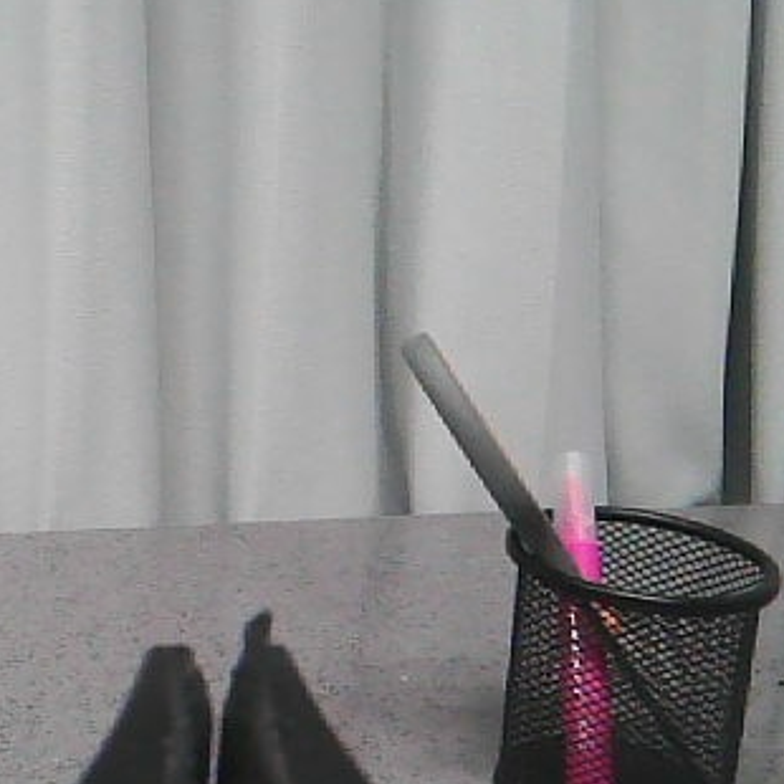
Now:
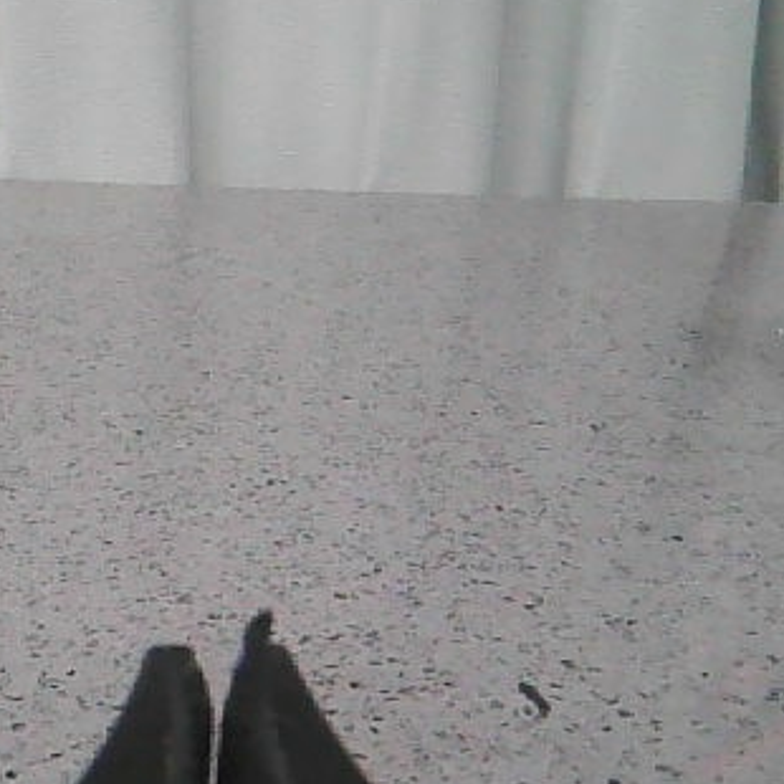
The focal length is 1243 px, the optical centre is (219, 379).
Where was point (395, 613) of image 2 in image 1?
out of view
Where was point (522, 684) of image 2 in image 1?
out of view
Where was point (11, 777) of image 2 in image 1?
out of view
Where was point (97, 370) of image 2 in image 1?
out of view
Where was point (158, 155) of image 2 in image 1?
out of view
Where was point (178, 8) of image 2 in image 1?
out of view
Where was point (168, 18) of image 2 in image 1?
out of view
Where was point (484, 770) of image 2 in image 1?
out of view
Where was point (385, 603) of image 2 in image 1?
out of view
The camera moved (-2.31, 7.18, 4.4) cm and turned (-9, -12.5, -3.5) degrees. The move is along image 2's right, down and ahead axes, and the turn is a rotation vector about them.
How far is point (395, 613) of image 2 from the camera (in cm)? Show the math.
In image 1: out of view, so can't triangulate
Depth ≈ 29.1 cm
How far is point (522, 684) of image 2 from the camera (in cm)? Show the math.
In image 1: out of view, so can't triangulate
Depth ≈ 26.8 cm
